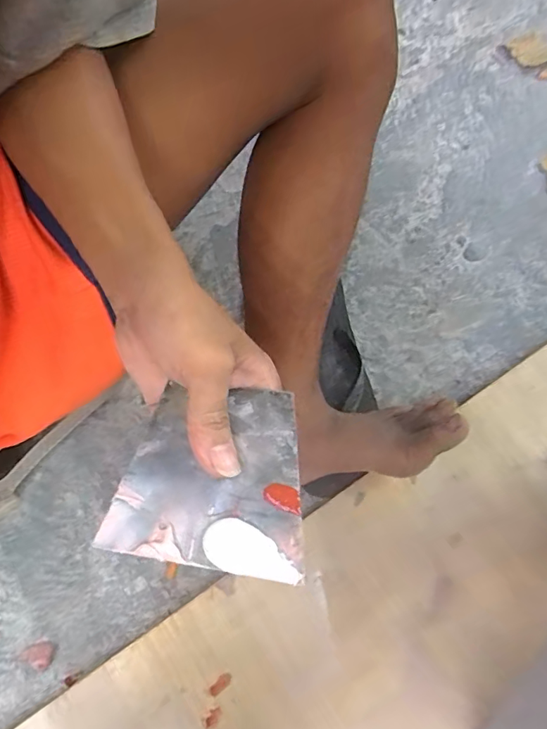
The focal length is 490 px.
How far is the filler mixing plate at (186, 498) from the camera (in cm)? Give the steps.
Edge pixels: (92, 543), (303, 541)
True size ≈ 11.3 cm
Size in pixels = √((303 − 92)² + (543 − 541)²) = 211 px
Depth = focal length × true size ÷ size in pixels = 490 × 11.3 ÷ 211 = 26.2 cm
